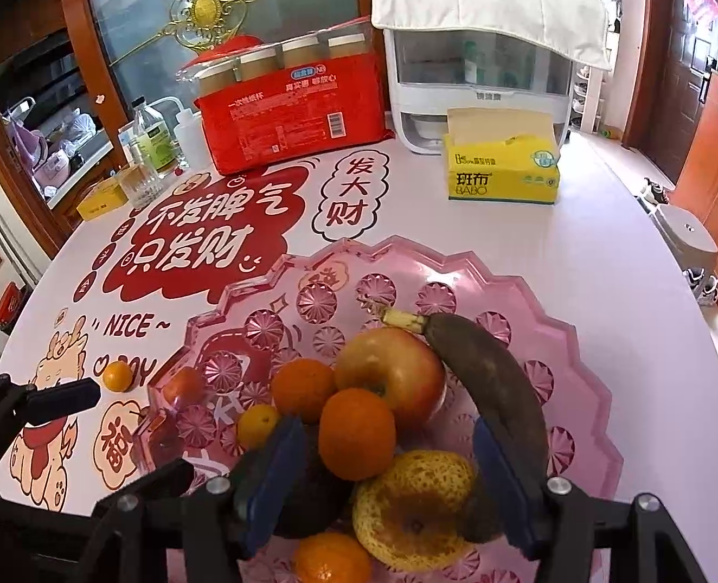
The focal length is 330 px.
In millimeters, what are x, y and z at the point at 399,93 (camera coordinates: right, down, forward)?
(46, -261, 375)

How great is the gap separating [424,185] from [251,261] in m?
0.224

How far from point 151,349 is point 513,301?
0.332 meters

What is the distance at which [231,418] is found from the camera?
20.1cm

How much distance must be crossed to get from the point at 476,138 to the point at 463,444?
1.064 feet

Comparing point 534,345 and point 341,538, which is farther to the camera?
point 534,345

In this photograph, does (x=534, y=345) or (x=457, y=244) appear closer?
(x=534, y=345)

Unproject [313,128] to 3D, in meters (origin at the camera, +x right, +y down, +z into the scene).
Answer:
(-0.073, -0.250, 0.460)

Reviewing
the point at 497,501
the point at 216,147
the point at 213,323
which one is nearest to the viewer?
the point at 497,501

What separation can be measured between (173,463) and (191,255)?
323mm

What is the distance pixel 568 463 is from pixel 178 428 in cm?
23.0

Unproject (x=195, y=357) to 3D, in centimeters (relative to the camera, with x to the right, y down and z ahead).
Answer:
(-11.0, 4.1, 20.0)

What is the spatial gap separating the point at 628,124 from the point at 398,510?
326.7 centimetres

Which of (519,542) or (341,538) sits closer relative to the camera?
(519,542)

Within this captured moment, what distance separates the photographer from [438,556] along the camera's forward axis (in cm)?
10.9

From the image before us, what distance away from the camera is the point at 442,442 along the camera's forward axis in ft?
0.621

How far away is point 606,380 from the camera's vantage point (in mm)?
197

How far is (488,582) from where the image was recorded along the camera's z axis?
0.105m

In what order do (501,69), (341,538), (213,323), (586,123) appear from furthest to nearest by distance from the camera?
(586,123) > (501,69) > (213,323) > (341,538)

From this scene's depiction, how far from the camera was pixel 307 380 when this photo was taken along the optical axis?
193 mm

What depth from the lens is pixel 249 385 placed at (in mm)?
216

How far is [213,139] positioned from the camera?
0.452 metres

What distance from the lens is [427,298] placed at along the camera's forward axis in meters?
0.220
